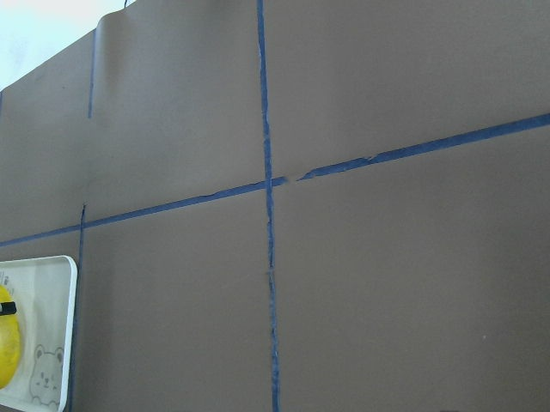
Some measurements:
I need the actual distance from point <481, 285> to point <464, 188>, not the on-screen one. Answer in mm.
Roughly 86 millimetres.
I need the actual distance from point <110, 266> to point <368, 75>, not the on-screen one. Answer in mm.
Roughly 446 millimetres.
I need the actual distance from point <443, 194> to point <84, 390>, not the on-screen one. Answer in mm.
Roughly 551 millimetres.
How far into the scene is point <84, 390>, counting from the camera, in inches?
The depth is 22.5 inches.
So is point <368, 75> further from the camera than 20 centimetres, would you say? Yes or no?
yes
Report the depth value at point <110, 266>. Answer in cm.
Around 59.0 centimetres.
